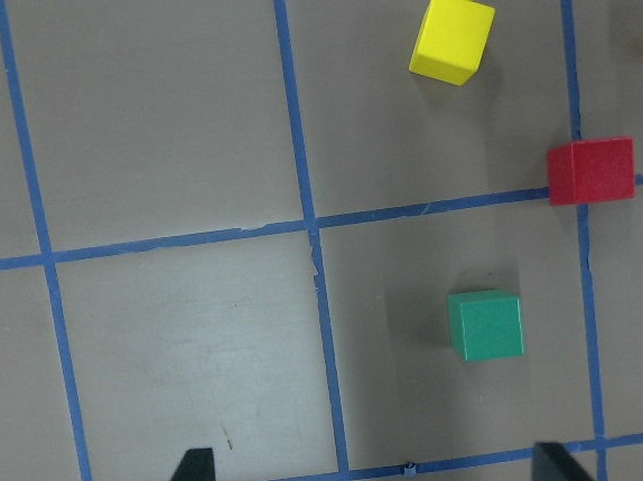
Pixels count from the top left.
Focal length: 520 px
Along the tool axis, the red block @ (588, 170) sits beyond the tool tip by 255mm.
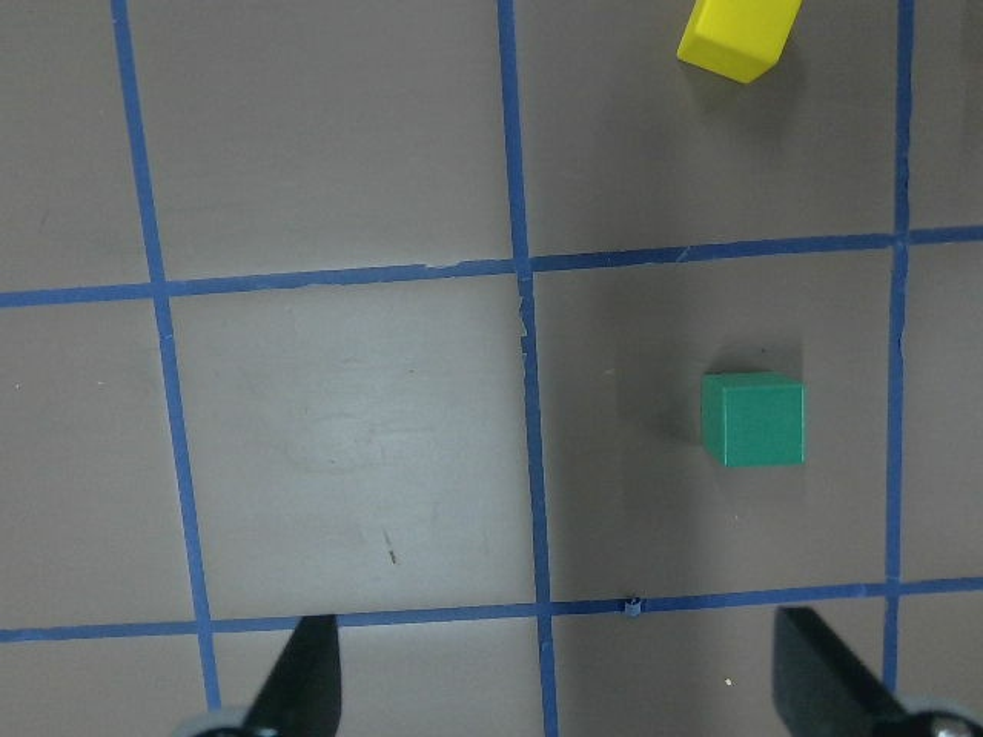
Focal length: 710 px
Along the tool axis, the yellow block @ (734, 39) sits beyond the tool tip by 254mm.
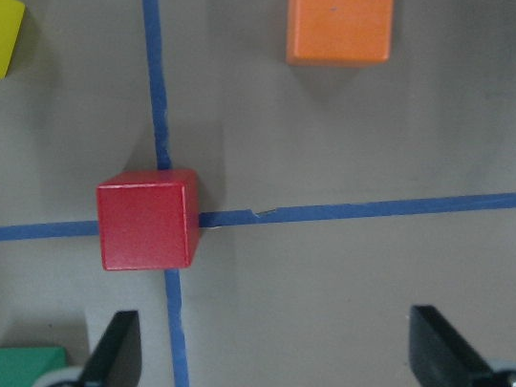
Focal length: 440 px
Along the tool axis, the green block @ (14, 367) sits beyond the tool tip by 111mm.
